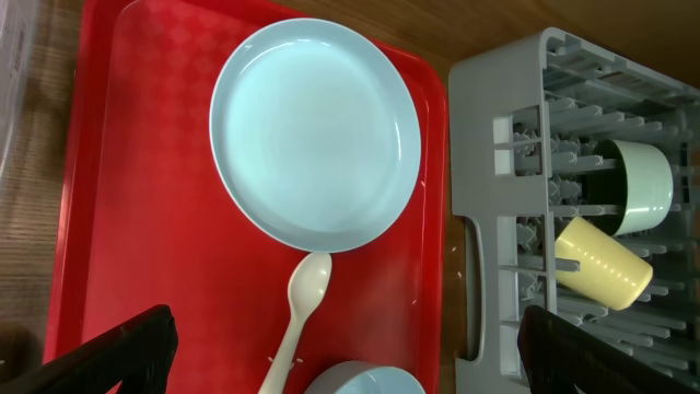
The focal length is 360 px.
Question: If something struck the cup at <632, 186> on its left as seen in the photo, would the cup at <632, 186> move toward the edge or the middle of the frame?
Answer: the edge

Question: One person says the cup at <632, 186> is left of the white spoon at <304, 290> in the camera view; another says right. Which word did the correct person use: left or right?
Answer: right

